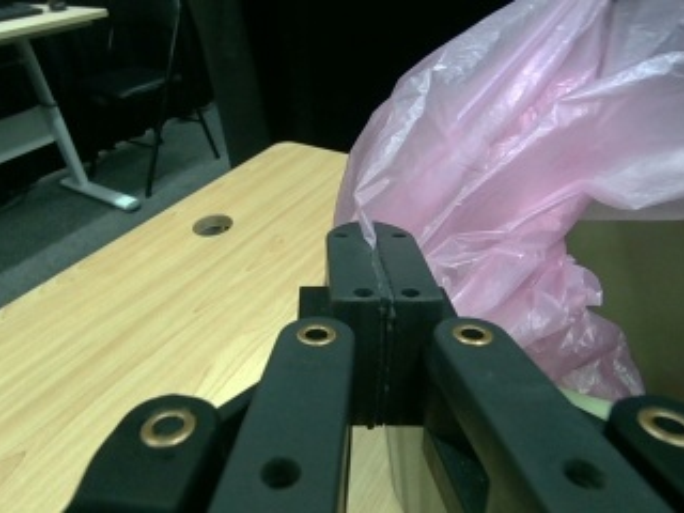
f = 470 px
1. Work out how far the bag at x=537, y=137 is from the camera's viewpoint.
13.8 centimeters.
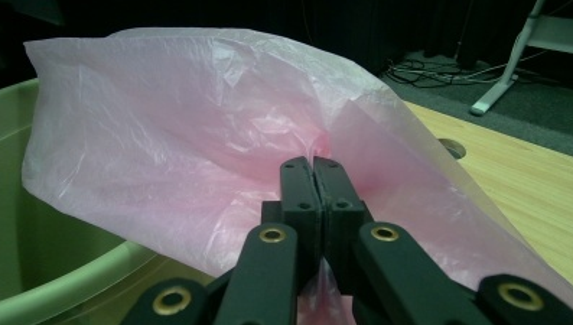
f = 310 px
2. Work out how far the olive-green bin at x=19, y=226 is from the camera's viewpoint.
24.1 centimeters.
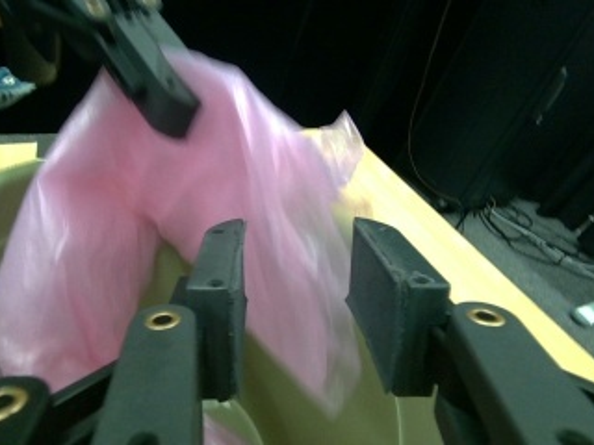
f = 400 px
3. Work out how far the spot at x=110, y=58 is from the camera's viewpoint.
13.1 centimeters.
